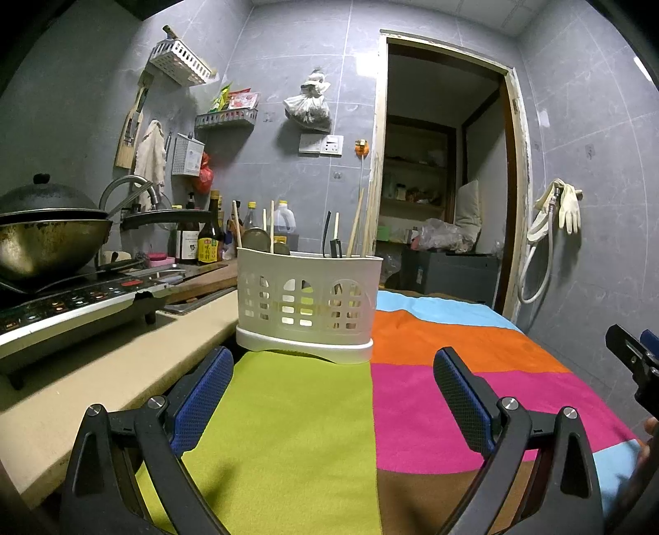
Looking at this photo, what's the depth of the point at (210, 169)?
946 mm
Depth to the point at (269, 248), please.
333 mm
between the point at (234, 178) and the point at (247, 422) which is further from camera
the point at (234, 178)
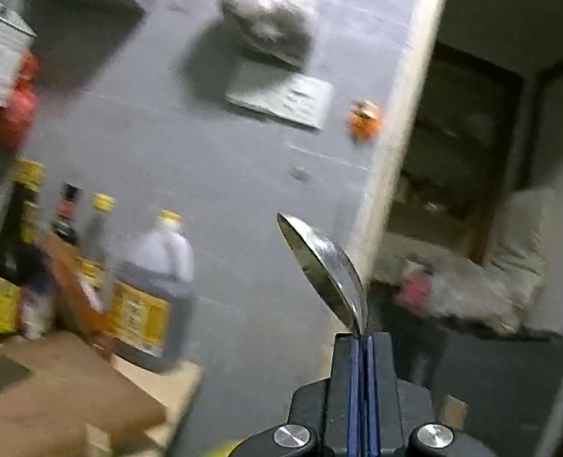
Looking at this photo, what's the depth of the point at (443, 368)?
1144 mm
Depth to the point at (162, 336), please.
681 mm
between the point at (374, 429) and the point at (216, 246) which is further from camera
the point at (216, 246)
